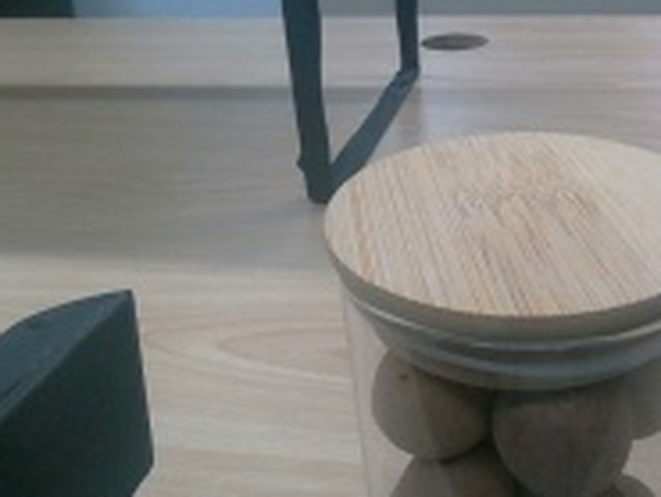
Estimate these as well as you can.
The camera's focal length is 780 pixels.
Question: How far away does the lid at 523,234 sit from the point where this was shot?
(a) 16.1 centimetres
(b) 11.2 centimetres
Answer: (b) 11.2 centimetres

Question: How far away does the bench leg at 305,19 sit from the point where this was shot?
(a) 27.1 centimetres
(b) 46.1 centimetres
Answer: (a) 27.1 centimetres

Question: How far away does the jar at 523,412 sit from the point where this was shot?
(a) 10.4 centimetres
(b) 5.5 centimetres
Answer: (a) 10.4 centimetres

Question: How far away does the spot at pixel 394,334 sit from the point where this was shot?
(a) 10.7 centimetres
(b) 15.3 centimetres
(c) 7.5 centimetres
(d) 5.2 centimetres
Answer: (a) 10.7 centimetres

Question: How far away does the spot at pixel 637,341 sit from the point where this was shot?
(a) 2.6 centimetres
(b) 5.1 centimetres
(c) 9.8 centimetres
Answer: (c) 9.8 centimetres

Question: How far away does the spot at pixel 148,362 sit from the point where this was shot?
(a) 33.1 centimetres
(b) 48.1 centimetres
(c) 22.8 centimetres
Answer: (c) 22.8 centimetres

